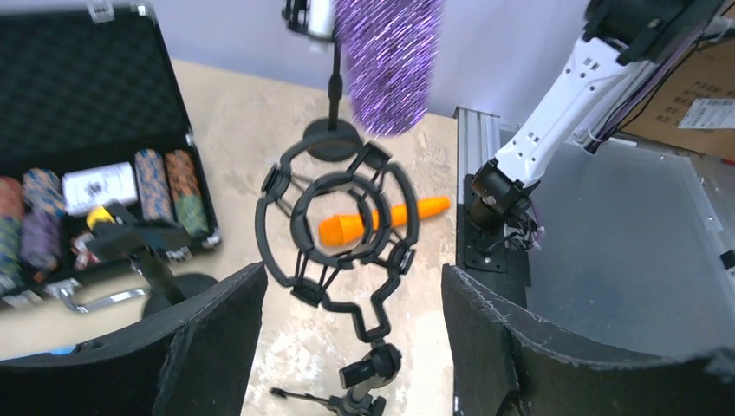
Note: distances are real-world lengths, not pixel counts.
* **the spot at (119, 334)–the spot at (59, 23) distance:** 57 cm
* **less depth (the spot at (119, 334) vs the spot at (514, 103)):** The spot at (119, 334)
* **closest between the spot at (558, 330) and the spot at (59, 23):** The spot at (558, 330)
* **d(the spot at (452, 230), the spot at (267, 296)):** 32 cm
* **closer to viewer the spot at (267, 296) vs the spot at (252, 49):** The spot at (267, 296)
